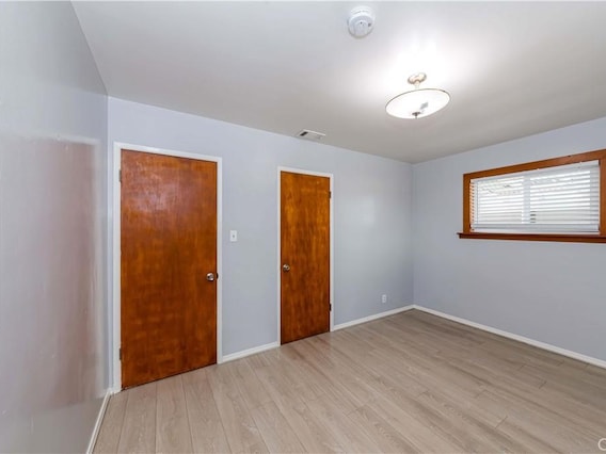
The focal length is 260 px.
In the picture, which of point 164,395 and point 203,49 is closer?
point 203,49

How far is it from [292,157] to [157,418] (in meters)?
2.68

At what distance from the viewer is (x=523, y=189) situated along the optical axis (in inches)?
119

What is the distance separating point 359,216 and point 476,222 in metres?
1.62

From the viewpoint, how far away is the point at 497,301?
3.20 metres

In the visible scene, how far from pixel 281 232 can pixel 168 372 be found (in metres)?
1.69

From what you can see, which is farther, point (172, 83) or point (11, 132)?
point (172, 83)

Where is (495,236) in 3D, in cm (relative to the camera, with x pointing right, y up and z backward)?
(247, -11, -321)

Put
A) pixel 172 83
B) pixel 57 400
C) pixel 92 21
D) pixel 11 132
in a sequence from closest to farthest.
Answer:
pixel 11 132 → pixel 57 400 → pixel 92 21 → pixel 172 83

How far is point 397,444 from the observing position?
1.64 metres

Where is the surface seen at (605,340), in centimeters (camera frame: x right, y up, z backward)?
(296, -111, -239)

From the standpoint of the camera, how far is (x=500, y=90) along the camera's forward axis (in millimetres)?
1962

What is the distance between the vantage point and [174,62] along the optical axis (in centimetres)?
178

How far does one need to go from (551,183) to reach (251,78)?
333cm

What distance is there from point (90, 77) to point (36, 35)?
79 centimetres

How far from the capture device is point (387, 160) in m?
4.04

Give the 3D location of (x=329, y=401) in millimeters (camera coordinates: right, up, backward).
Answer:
(217, -1387, -2077)

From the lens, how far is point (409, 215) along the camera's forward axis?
4.33 metres

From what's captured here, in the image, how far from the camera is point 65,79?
1.32 m

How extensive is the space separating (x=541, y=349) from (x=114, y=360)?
14.0 feet

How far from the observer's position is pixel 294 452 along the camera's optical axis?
1.62 m

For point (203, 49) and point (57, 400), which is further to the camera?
point (203, 49)

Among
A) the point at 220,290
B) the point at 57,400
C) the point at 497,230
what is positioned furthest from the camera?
the point at 497,230
